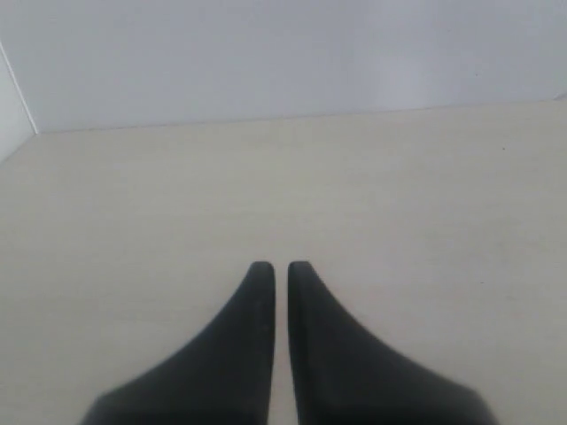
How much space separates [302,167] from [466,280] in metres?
0.24

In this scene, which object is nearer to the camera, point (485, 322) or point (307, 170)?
point (485, 322)

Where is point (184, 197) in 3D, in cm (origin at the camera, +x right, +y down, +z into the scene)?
(-10.9, 0.5, 48.7)

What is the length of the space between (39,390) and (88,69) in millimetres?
443

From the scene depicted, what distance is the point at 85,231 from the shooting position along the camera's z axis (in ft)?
1.45

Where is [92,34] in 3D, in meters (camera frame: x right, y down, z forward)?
(-0.247, -0.206, 0.575)

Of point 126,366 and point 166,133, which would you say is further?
point 166,133

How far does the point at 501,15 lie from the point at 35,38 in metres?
0.60

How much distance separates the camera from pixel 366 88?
1.990 feet

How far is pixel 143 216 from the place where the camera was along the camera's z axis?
45.9 centimetres

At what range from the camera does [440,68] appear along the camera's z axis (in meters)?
0.59

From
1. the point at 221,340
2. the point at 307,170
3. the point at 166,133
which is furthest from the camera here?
the point at 166,133

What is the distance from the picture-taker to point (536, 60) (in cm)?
57.9

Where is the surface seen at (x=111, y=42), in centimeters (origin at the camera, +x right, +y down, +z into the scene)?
(-22.5, -19.9, 58.0)

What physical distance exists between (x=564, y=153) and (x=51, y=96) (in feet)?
2.21

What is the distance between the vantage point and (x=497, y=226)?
1.356 feet

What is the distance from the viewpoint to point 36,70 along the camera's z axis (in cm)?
60.6

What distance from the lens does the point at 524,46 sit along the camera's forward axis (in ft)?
1.86

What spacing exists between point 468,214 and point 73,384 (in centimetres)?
36.6

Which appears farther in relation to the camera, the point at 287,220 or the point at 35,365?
the point at 287,220

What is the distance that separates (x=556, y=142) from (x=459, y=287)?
1.003 ft

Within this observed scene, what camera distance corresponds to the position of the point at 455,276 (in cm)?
36.1

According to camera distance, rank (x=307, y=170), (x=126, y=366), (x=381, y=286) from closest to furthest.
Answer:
(x=126, y=366) < (x=381, y=286) < (x=307, y=170)
